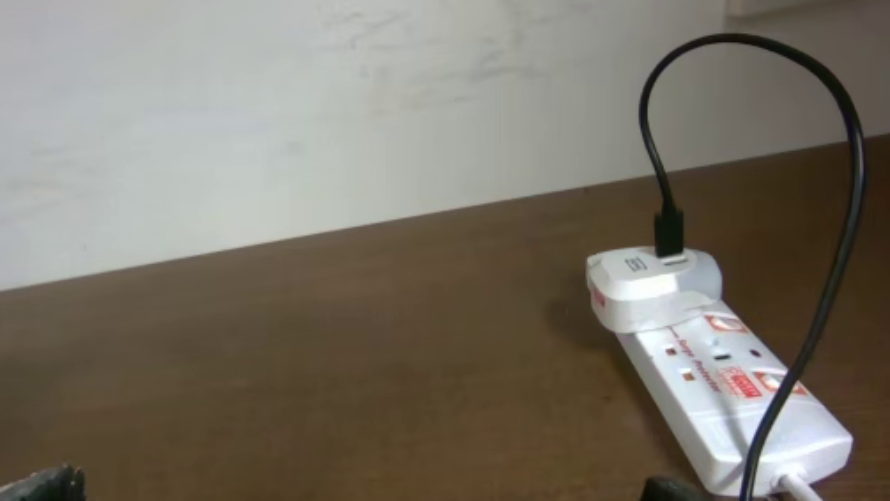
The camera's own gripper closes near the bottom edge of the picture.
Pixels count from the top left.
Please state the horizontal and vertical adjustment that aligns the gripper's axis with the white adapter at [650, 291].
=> right by 0.164 metres, down by 0.068 metres
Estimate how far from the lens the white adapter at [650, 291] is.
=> roughly 0.331 metres
